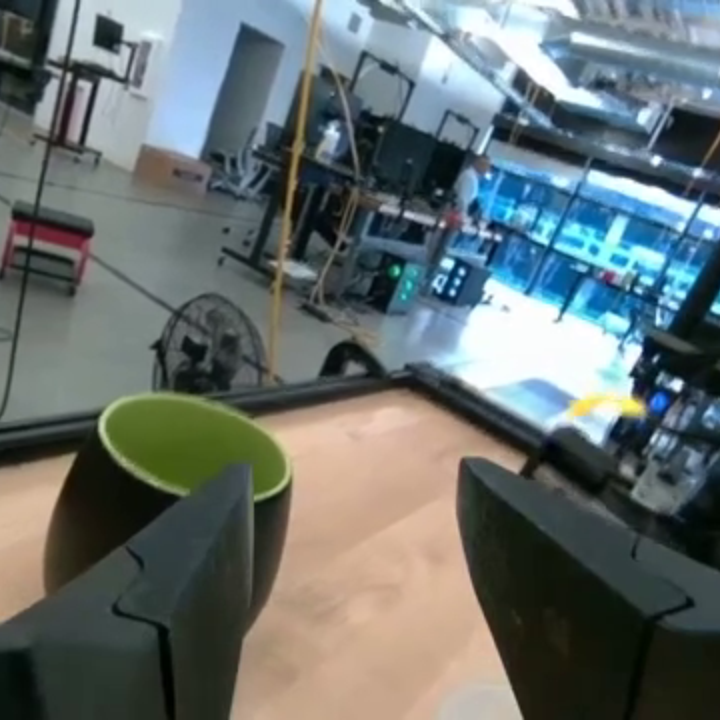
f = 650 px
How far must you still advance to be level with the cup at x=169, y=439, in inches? 7.1 inches.
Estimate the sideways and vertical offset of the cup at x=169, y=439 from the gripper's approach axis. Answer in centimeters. Left 6.9 centimeters and down 8.1 centimeters.
